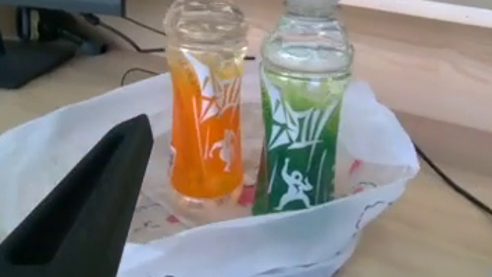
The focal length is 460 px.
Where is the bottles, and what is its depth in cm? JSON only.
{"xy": [200, 78], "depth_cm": 35.6}
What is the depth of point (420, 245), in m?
0.401
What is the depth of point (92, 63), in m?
0.747
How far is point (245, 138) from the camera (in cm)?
46.7
